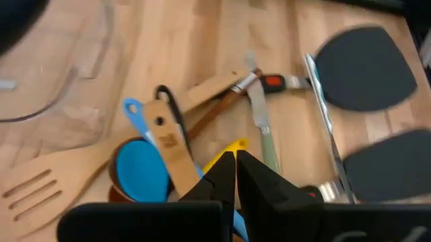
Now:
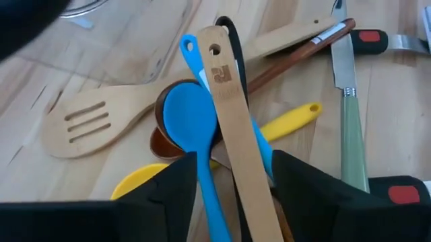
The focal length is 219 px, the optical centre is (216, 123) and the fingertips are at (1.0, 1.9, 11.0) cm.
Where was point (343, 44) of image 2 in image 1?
[256, 89]
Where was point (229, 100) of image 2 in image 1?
[178, 161]
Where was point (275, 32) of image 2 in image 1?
[202, 85]
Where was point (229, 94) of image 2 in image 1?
[177, 156]
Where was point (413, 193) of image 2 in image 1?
[313, 198]
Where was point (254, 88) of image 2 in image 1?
[194, 135]
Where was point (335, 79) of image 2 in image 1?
[254, 120]
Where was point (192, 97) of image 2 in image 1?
[143, 155]
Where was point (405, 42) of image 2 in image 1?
[297, 82]
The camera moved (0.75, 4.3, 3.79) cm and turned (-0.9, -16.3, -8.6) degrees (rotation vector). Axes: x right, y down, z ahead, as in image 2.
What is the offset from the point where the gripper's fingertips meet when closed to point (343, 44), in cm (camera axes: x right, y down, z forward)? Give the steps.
Match in image 1: (256, 89)
Lens distortion: small
Corrected for the turn = (256, 89) rotated by (0.9, 16.3, 8.6) degrees = (332, 94)
Parallax in y = 94 - 44 = 50 px
Pixels from centre = 94 - 123 = -29 px
Depth = (focal length * move down - pixels from centre * move ahead) / parallax = (219 * 4.3 - (-29) * 3.79) / 50 = (941.7 - (-109.91)) / 50 = 1051.61 / 50 = 21.0 cm
Right of the camera ~ 12.3 cm
Down from the camera ~ -7.7 cm
From the fingertips = (right, down, depth) - fingertips = (12.3, -7.7, 21.0) - (1.0, 1.9, 11.0) = (11.3, -9.6, 10.0) cm
Would the fingertips close on that exact spot? no
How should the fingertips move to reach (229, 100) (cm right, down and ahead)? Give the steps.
Match in image 1: (178, 161)
Lens distortion: small
Corrected for the turn = (178, 161) rotated by (0.9, 16.3, 8.6) degrees = (236, 156)
Parallax in y = 156 - 100 = 56 px
Pixels from centre = 156 - 123 = 33 px
Depth = (focal length * move down - pixels from centre * move ahead) / parallax = (219 * 4.3 - 33 * 3.79) / 56 = (941.7 - 125.07) / 56 = 816.63 / 56 = 14.6 cm
Right of the camera = (x - centre x) * depth / focal length = (229 - 216) * 14.6 / 219 = 0.9 cm
Down from the camera = (y - centre y) * depth / focal length = (100 - 123) * 14.6 / 219 = -1.5 cm
From the fingertips = (right, down, depth) - fingertips = (0.9, -1.5, 14.6) - (1.0, 1.9, 11.0) = (-0.1, -3.4, 3.6) cm
Would the fingertips close on that exact spot? no
